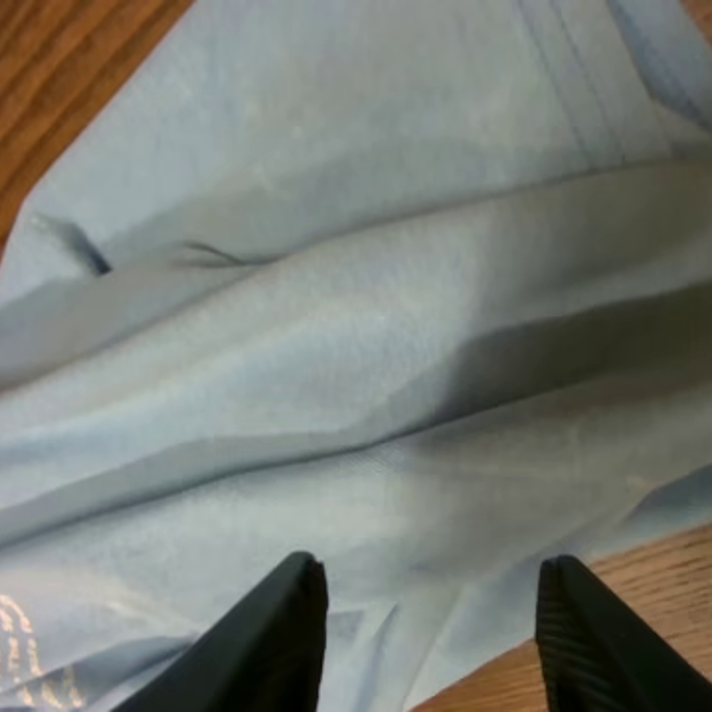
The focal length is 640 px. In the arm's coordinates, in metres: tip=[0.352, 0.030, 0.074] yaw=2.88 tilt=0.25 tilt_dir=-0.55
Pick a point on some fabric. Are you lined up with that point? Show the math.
Fabric: pixel (428, 325)
Spot straight below the gripper: (496, 403)
Gap right in the picture ≈ -0.017 m
Gap up in the picture ≈ 0.018 m
Picture right, in the arm's axes = (cos(yaw), sin(yaw)) = (cos(2.88), sin(2.88)) = (-0.966, 0.259)
Picture up, in the arm's axes = (-sin(yaw), cos(yaw)) = (-0.259, -0.966)
Move = gap right × picture right + gap up × picture up = -0.017 × (-0.966, 0.259) + 0.018 × (-0.259, -0.966) = (0.012, -0.022) m
New position = tip + move = (0.352, 0.030) + (0.012, -0.022) = (0.364, 0.008) m
Distance to move = √(0.012² + (-0.022)²) = 0.025 m
Lined up (within 0.02 m)? 0.025 ≥ 0.02, so no
